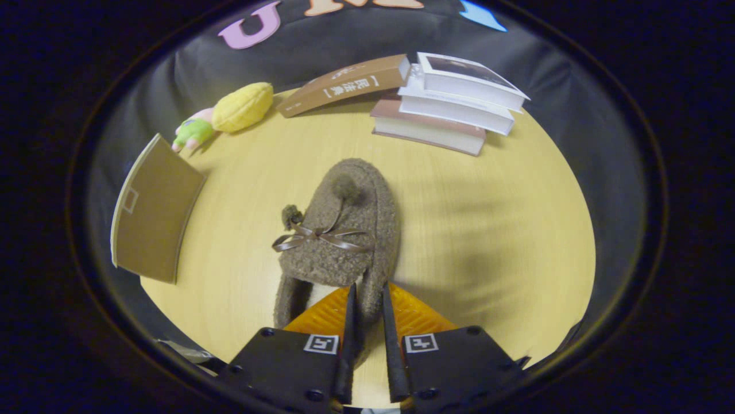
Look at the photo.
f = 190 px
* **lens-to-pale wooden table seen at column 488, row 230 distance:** 195 mm
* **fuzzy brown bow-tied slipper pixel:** column 339, row 230
